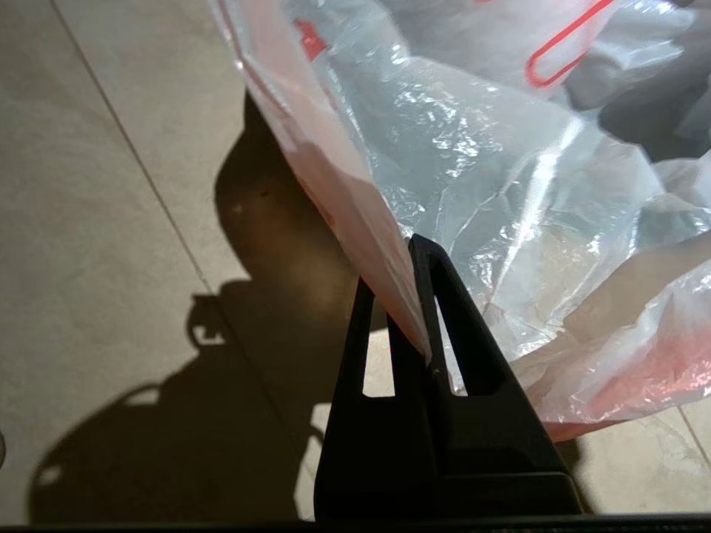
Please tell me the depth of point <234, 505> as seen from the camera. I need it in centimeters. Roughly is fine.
39 centimeters
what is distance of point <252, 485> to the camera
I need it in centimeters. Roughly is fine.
39 centimeters
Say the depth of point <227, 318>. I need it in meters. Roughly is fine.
0.40 meters
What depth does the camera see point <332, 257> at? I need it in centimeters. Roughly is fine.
40 centimeters
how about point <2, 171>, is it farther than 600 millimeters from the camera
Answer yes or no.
no
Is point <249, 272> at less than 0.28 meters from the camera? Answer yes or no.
no
